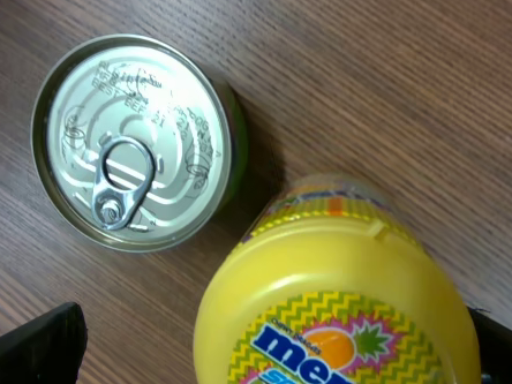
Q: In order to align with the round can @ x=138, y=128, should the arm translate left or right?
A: Left.
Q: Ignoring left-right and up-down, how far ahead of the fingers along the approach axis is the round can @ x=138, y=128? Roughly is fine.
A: 5 cm.
